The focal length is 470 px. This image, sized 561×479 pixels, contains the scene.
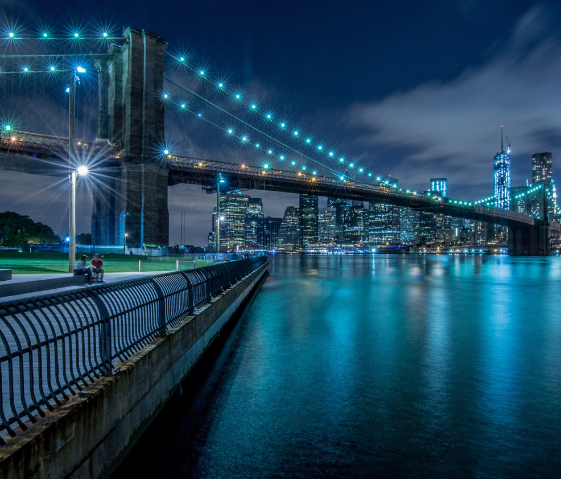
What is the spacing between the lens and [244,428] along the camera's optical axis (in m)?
6.30

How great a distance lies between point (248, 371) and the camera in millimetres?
9181

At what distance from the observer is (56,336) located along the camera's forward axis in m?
4.42

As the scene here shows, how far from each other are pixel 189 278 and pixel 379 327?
6.68 meters

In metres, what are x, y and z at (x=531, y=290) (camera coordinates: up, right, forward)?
(-2.95, 14.40, 27.76)

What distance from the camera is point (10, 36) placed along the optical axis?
46065 millimetres

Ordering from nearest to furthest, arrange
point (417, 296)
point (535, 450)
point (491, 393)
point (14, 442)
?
point (14, 442), point (535, 450), point (491, 393), point (417, 296)

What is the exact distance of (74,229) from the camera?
20072 millimetres

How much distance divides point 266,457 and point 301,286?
2324cm

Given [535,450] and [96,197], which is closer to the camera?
[535,450]

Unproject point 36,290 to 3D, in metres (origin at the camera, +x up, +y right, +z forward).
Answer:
(-1.54, -7.39, 13.97)

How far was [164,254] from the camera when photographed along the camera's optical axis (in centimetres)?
4413

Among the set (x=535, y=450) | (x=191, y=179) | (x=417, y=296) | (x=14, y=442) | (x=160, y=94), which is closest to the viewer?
(x=14, y=442)

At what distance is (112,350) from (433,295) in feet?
66.0

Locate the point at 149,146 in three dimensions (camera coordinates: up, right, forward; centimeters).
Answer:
(999, -1409, 5017)

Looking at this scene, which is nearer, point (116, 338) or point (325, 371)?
point (116, 338)

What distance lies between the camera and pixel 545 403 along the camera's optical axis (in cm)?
740

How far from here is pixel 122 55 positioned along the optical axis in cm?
5243

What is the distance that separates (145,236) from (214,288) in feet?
123

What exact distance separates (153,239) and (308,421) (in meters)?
44.6

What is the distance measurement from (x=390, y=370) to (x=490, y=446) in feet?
11.3

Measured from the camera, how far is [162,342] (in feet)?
22.0

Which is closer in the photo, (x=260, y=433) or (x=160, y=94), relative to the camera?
(x=260, y=433)
